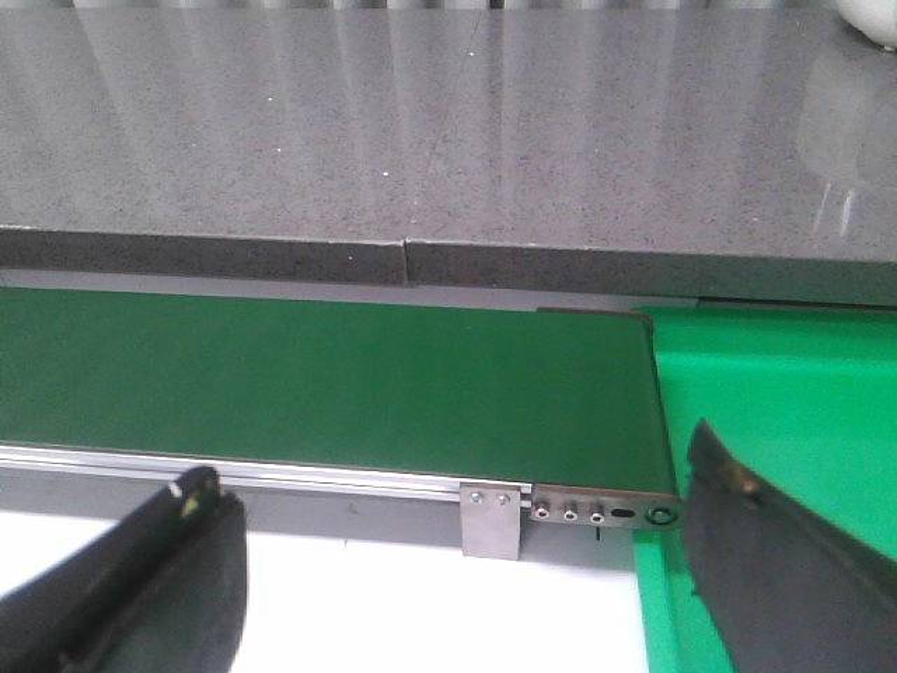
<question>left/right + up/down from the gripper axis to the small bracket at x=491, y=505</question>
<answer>right 22 mm, down 160 mm</answer>
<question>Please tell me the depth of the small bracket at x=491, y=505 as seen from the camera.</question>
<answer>about 383 mm</answer>
